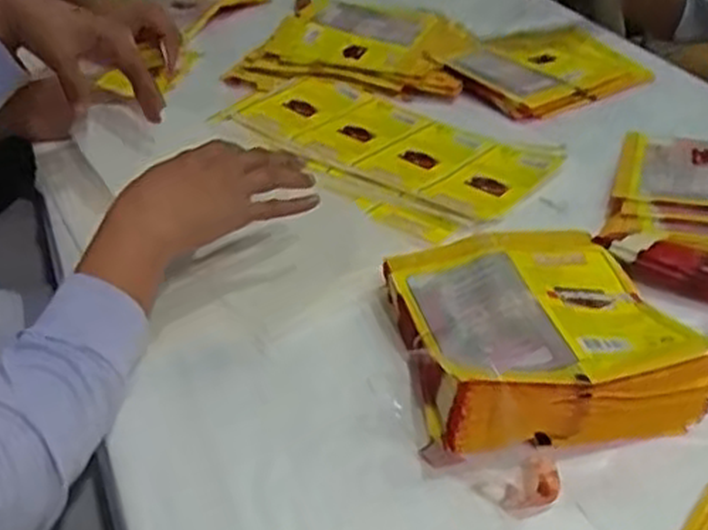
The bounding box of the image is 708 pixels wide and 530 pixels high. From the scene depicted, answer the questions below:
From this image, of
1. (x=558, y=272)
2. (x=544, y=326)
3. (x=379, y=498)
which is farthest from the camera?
(x=558, y=272)

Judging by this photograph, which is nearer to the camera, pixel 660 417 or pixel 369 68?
pixel 660 417

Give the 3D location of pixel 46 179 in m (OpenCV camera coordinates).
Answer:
(-0.296, -0.083, 0.837)

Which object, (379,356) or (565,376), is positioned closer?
(565,376)

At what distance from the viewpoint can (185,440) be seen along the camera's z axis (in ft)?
1.80

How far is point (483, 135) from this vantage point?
879mm

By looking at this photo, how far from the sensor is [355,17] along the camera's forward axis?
3.543ft

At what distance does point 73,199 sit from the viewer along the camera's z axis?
831 millimetres

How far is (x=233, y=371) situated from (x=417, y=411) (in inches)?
5.33

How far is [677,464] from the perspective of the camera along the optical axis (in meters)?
0.52

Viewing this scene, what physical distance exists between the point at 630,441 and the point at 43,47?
644 mm

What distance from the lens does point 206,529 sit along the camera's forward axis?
19.37 inches

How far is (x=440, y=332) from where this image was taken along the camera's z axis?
589 millimetres

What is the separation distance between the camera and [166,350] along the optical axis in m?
0.62

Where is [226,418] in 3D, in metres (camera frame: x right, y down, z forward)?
(-0.084, 0.101, 0.565)

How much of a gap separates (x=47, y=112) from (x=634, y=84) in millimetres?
655

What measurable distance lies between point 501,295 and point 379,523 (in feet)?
0.62

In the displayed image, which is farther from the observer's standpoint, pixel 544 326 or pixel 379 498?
pixel 544 326

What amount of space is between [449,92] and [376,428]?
20.13 inches

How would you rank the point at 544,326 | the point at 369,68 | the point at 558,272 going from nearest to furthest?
the point at 544,326 → the point at 558,272 → the point at 369,68

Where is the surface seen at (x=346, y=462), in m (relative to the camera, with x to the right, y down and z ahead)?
(-0.004, 0.124, 0.533)

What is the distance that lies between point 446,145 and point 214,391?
402mm

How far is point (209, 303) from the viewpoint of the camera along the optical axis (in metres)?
0.67
